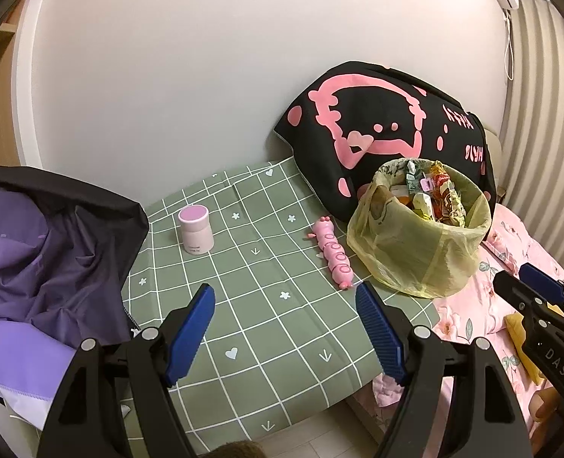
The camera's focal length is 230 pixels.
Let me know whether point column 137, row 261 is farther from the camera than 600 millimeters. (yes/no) No
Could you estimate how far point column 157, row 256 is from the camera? 35.0 centimeters from the camera.
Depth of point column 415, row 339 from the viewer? It's roughly 6.5 centimeters from the lens.
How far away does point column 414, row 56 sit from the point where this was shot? Estimated at 48.7 centimeters.
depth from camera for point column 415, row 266 That's 29.3 centimeters.
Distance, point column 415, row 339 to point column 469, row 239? Estimated: 27.8 centimeters.
